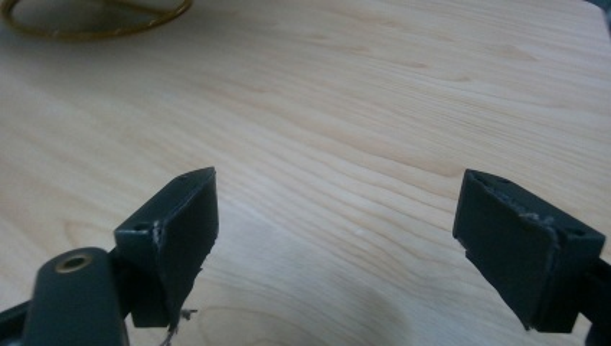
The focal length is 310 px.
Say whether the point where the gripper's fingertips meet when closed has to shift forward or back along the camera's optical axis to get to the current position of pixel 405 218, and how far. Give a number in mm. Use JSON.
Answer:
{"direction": "forward", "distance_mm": 35}

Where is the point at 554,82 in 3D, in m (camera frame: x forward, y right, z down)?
(0.237, 0.190, -0.069)

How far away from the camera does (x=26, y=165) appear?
158 mm

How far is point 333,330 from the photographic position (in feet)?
0.37

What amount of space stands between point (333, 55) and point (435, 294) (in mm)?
191

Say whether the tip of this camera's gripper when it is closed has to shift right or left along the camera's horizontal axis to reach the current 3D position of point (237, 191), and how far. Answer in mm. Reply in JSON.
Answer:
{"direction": "left", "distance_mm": 42}

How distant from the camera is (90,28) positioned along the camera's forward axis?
26.1cm

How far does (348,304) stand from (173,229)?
0.08m

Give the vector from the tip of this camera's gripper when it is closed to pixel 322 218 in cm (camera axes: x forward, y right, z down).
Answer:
(3.3, -0.1, 1.5)

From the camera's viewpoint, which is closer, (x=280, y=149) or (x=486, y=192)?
(x=486, y=192)

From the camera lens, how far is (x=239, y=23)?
0.28 metres

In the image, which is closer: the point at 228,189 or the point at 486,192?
the point at 486,192

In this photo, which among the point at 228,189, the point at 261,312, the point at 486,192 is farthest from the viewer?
the point at 228,189

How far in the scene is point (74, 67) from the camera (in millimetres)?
220

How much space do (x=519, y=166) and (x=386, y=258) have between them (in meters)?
0.10

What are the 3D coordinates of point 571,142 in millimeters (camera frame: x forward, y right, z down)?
(192, 165, -19)

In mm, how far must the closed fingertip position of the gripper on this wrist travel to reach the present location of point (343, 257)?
36

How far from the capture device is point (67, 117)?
18.3cm

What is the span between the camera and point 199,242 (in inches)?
3.25

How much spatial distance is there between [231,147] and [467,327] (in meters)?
0.14

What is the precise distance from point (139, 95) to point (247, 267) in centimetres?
14.2

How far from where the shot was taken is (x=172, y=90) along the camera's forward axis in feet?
0.68

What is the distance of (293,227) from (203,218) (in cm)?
6.2

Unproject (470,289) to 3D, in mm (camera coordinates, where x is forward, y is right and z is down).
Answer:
(126, 67, 47)

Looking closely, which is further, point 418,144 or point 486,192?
point 418,144

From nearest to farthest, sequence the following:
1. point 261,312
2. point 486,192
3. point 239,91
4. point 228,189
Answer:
point 486,192 < point 261,312 < point 228,189 < point 239,91

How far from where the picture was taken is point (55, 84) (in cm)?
20.5
